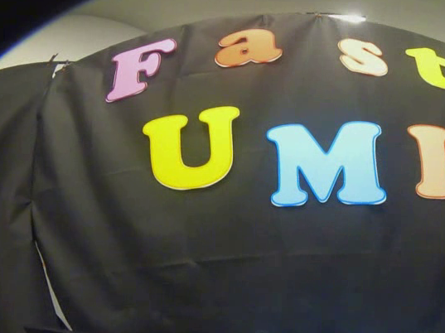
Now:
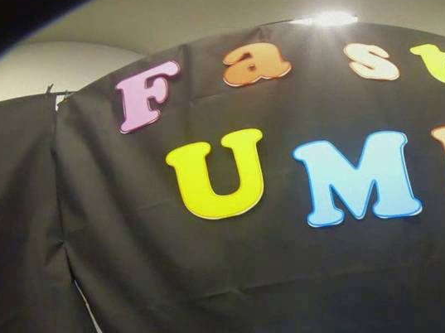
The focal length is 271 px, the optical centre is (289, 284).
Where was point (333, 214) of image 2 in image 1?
[297, 195]
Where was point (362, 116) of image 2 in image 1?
[341, 106]
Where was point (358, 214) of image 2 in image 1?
[322, 197]
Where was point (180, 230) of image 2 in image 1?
[145, 198]
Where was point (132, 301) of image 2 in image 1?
[88, 267]
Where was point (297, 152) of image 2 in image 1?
[270, 133]
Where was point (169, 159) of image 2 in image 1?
[146, 129]
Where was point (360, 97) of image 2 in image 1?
[343, 88]
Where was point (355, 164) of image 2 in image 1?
[325, 149]
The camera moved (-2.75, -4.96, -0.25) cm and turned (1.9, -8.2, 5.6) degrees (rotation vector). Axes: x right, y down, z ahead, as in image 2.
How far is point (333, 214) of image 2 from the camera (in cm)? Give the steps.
Same point in image 1: (297, 195)
Lens distortion: too large to triangulate
Estimated depth ≈ 81.2 cm
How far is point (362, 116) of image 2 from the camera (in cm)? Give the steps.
Same point in image 1: (341, 106)
Lens distortion: too large to triangulate
Estimated depth ≈ 67.2 cm
